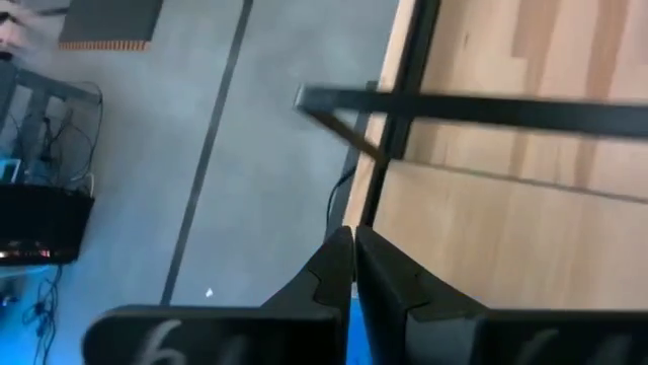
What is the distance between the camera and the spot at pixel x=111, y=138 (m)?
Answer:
Around 2.23 metres
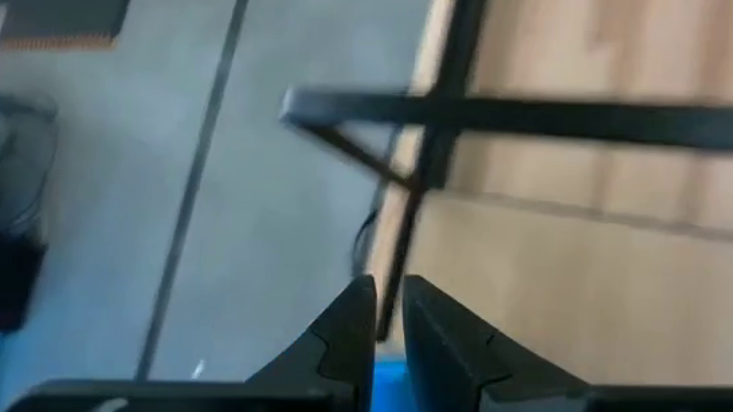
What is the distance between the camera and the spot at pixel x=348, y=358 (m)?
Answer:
Around 0.06 metres
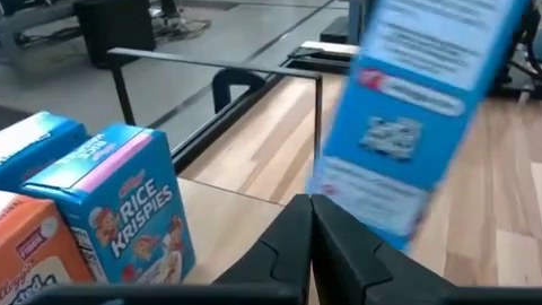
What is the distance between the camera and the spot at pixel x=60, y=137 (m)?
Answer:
Around 0.23 metres
